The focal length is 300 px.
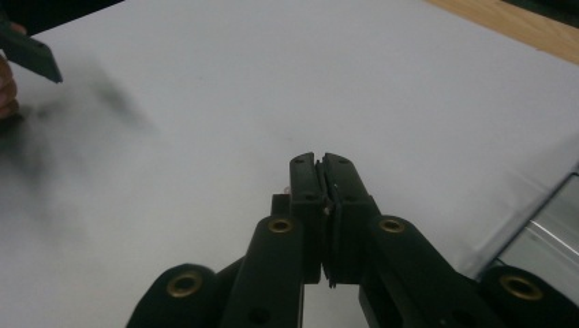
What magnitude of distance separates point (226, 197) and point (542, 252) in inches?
8.09

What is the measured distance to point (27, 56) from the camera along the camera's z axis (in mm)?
192

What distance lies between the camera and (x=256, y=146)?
0.783 feet

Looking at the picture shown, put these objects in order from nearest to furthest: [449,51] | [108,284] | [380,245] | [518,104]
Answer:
[380,245]
[108,284]
[518,104]
[449,51]

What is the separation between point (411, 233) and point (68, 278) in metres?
0.21

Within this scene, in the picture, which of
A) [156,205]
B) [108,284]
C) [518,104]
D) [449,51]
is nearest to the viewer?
[108,284]

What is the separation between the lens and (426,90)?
0.862ft

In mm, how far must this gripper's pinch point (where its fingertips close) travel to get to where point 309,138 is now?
130

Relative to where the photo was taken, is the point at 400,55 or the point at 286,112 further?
the point at 400,55

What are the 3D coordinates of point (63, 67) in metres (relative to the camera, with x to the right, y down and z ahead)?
(-0.236, -0.100, 0.308)

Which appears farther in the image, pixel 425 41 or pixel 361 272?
pixel 425 41

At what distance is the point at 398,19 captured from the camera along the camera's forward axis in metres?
0.33

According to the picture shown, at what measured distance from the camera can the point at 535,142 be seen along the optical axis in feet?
0.74

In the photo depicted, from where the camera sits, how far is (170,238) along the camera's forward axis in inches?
7.84

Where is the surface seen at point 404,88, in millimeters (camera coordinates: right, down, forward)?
(104, -68, 266)

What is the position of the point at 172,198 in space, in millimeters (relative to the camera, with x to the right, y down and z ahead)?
(-85, 26, 216)

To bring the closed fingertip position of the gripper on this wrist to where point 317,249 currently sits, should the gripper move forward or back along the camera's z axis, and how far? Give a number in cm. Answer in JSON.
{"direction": "back", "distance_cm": 3.1}

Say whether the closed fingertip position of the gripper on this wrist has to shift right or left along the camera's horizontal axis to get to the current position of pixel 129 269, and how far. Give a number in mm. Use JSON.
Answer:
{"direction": "left", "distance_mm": 111}

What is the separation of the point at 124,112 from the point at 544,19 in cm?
46.4

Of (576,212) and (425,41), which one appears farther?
(425,41)

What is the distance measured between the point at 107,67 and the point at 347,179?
1.034 ft

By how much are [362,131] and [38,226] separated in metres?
0.25

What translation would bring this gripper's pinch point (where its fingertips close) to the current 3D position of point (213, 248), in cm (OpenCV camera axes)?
(-5.8, 4.9, 8.2)

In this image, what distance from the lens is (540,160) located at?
0.713 feet

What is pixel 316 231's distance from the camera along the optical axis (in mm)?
80

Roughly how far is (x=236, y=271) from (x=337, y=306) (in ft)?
0.41

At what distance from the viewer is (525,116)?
0.790 feet
